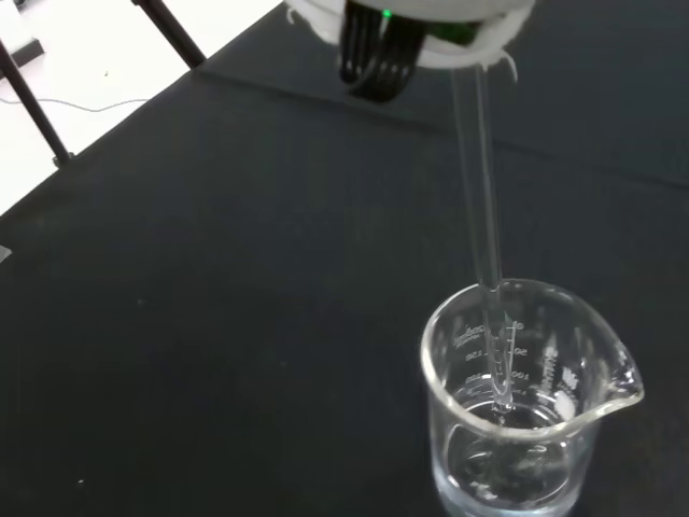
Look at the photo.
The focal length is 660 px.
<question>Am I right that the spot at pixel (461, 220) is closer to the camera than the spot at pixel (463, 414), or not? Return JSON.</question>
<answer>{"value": false}</answer>
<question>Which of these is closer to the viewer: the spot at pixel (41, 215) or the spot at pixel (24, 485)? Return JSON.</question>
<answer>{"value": "spot at pixel (24, 485)"}</answer>
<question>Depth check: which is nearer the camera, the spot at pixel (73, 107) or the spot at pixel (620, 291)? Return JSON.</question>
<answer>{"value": "spot at pixel (620, 291)"}</answer>
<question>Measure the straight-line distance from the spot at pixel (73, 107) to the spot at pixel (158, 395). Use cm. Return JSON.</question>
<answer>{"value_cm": 190.8}</answer>
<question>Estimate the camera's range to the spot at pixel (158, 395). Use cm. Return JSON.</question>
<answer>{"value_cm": 35.1}</answer>
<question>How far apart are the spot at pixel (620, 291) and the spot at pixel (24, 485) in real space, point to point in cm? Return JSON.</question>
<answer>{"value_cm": 32.4}</answer>
